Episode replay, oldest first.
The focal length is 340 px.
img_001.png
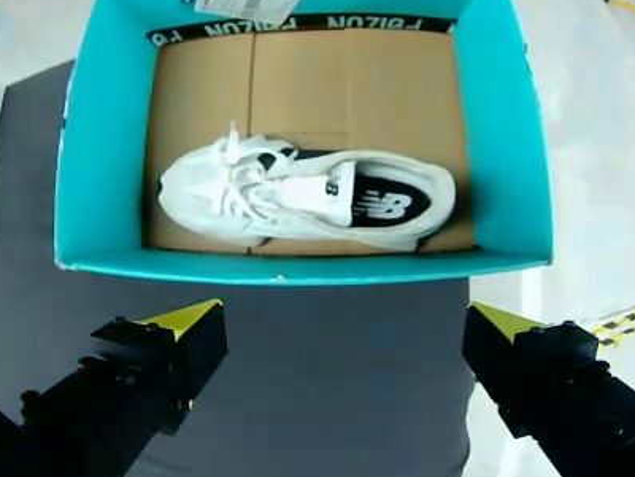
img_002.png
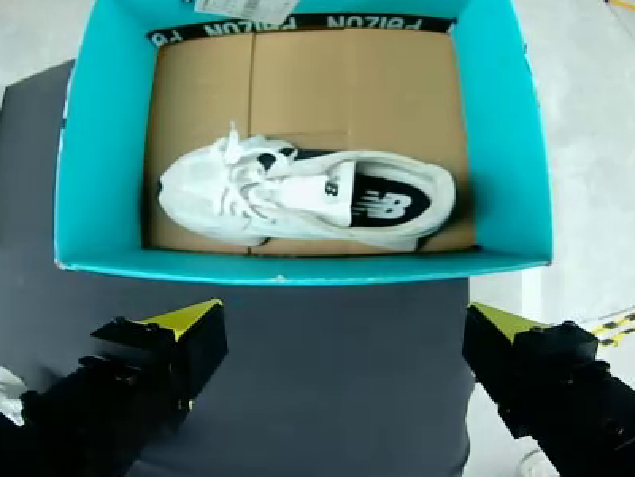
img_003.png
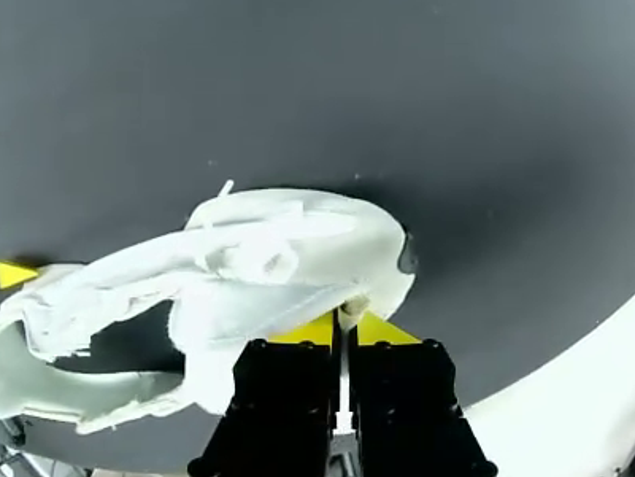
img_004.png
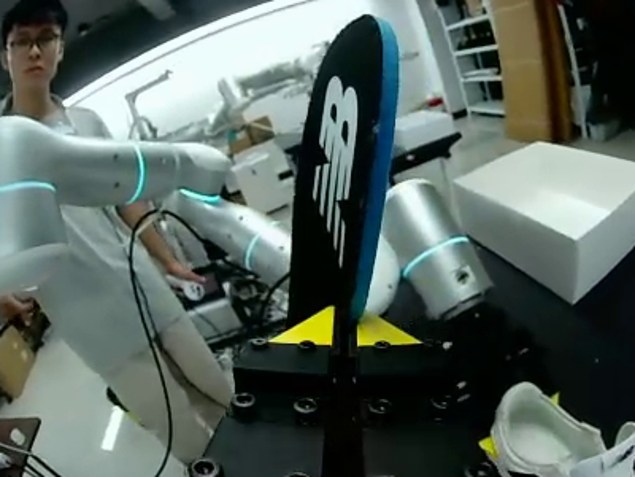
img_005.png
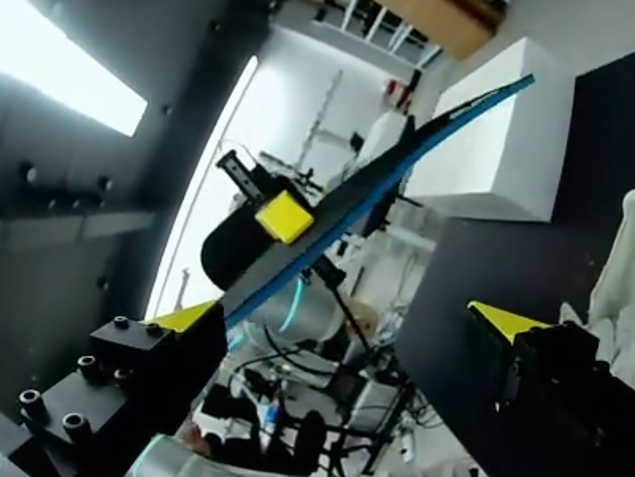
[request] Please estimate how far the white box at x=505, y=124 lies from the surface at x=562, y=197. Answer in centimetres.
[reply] approximately 15.9 centimeters
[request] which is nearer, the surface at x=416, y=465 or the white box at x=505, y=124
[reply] the white box at x=505, y=124
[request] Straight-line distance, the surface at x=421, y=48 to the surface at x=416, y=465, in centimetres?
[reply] approximately 537.2 centimeters
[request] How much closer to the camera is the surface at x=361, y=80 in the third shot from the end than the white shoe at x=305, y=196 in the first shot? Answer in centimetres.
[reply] 8.2 centimeters
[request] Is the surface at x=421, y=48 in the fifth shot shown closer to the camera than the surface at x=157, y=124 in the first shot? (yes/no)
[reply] no
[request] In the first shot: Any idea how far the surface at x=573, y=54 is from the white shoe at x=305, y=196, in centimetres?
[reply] approximately 163.8 centimeters
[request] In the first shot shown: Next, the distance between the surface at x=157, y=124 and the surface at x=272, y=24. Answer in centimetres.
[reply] approximately 18.8 centimeters
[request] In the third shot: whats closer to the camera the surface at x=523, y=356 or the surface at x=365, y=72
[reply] the surface at x=365, y=72
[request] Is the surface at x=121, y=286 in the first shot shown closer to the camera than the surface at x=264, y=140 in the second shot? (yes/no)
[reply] no
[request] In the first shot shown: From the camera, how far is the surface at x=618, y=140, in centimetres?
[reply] approximately 104.7 centimeters
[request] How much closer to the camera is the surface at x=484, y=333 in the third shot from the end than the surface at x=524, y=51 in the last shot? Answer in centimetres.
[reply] 19.5 centimeters
